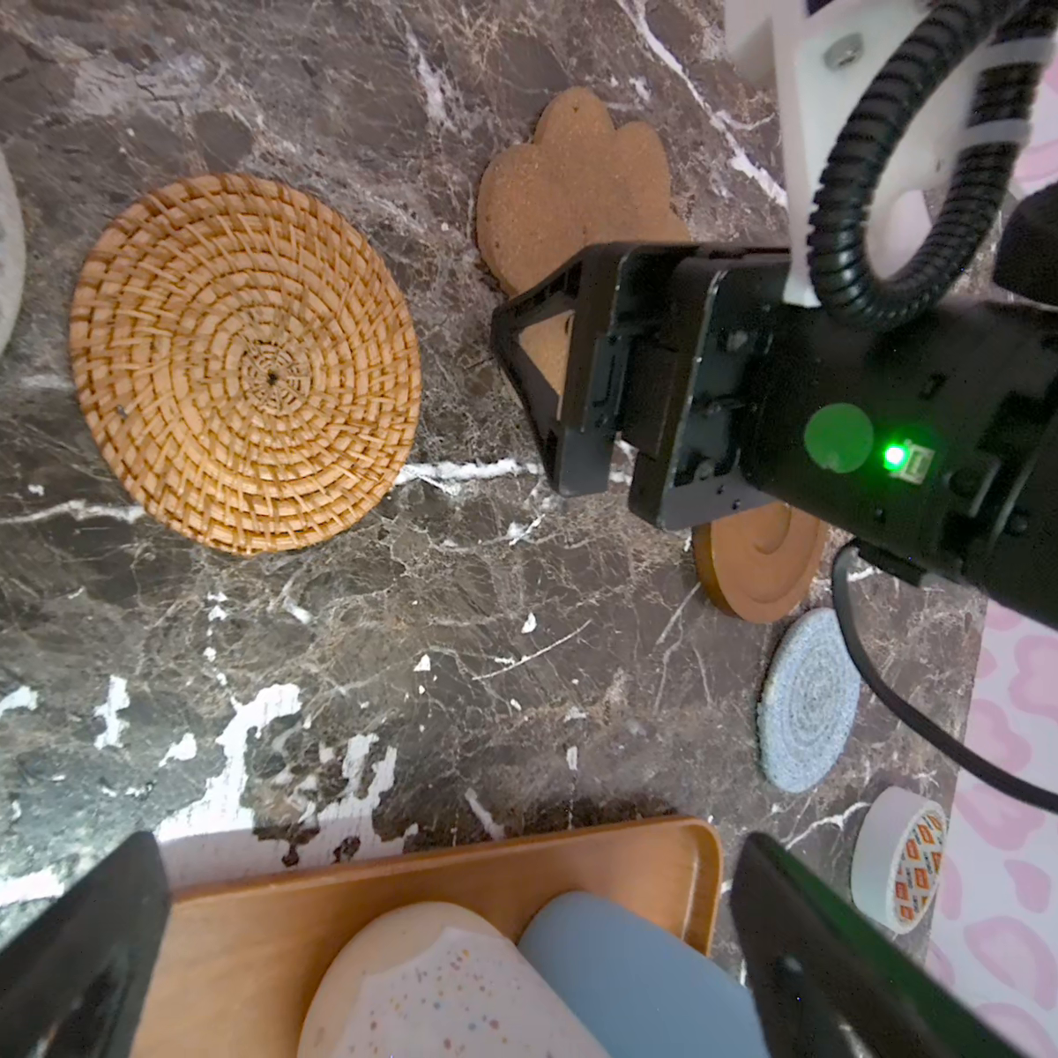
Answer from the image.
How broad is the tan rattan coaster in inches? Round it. Approx. 4 in
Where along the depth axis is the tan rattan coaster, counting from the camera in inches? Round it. Approx. 7 in
